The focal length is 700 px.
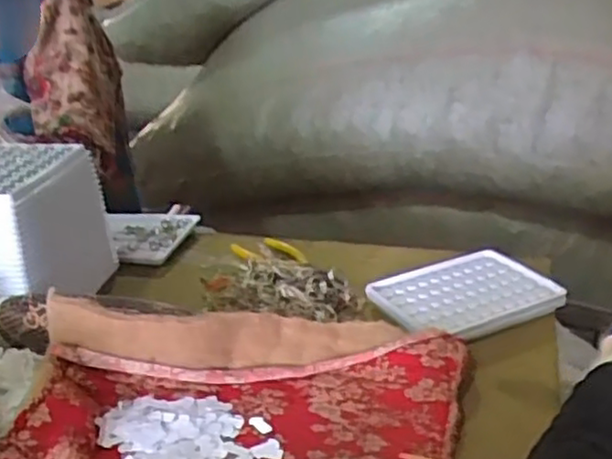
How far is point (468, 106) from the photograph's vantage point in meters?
1.333

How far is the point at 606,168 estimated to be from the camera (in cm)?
118.4

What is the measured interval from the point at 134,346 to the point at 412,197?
102.2 centimetres

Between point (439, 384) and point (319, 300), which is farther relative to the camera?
point (319, 300)

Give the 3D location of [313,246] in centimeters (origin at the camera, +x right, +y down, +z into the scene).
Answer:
(0.7, 1.6, 65.7)

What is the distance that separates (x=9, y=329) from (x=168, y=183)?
3.006 feet

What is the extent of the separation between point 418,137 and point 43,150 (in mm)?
904

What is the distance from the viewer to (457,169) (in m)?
1.312

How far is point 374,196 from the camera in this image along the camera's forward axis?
4.668ft

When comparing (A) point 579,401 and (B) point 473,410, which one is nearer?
(A) point 579,401

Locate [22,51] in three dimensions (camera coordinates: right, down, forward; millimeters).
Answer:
(-317, -199, 774)

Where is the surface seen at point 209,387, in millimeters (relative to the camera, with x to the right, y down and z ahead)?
(-64, 105, 462)

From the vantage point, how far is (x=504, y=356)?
0.511 metres

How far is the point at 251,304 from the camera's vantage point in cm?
56.6

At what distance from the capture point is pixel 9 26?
75.0 centimetres

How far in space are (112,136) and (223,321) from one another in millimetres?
502

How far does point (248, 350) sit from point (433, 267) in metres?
0.198

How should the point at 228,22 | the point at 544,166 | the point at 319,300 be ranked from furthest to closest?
the point at 228,22
the point at 544,166
the point at 319,300

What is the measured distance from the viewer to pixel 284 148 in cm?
126.7

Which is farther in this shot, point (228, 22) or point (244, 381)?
point (228, 22)

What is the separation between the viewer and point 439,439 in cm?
41.6

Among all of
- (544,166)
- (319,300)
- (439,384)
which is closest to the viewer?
(439,384)

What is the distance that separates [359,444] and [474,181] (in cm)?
97.5
